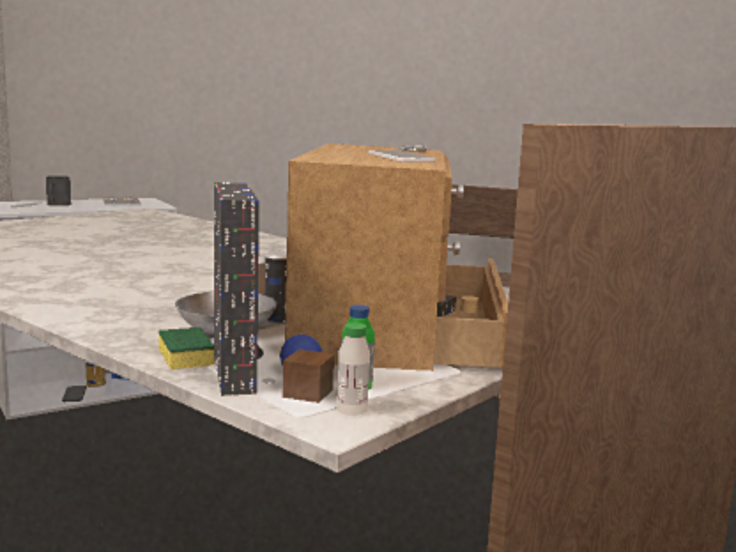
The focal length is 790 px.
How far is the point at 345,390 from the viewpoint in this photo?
1121 millimetres

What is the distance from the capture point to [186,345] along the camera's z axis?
1293 mm

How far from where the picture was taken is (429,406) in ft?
3.85

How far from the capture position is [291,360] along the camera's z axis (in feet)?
3.85

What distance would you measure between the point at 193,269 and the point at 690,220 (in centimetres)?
123.7

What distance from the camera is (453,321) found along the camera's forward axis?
130.7 centimetres

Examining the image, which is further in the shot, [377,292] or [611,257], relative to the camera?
[377,292]

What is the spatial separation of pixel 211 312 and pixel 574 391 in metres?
0.83

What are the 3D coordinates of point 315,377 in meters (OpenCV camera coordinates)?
(-0.075, 0.148, 1.159)

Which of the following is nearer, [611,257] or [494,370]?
[611,257]

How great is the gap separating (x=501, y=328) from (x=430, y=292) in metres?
0.14

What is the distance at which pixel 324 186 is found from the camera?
1.26 meters

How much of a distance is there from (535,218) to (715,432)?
90.0cm

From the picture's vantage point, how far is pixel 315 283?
4.258 ft

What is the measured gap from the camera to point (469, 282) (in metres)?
1.72

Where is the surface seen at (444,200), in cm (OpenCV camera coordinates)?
(12.4, -12.1, 126.2)
